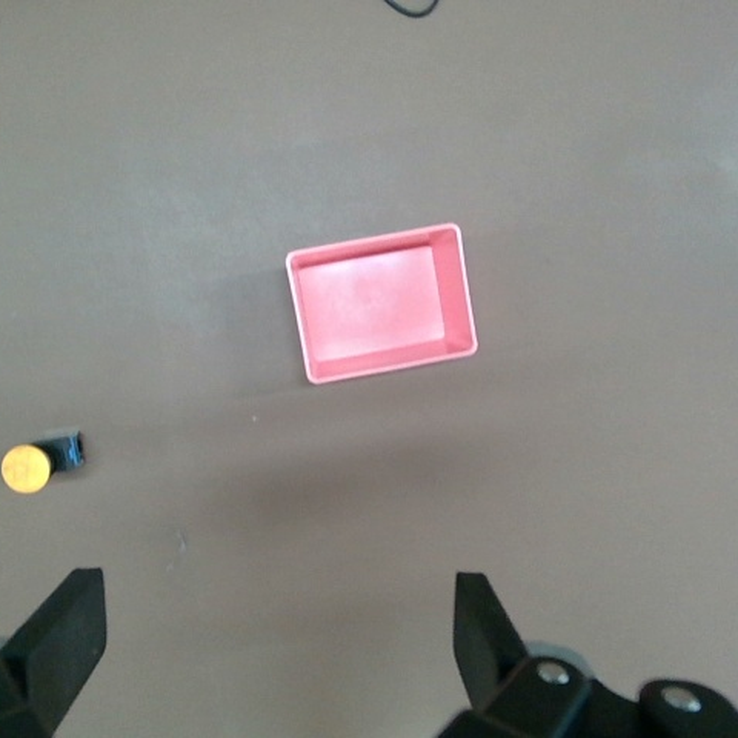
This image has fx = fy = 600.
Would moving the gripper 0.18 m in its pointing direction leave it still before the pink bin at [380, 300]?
yes
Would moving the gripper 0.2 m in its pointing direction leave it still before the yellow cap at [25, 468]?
yes
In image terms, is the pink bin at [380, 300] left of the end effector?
no
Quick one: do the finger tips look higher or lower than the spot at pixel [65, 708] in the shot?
higher
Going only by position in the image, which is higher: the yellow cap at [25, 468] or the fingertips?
the yellow cap at [25, 468]
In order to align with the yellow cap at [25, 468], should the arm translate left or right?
left
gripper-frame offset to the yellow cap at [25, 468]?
0.228 m left, 0.055 m down, 0.312 m forward
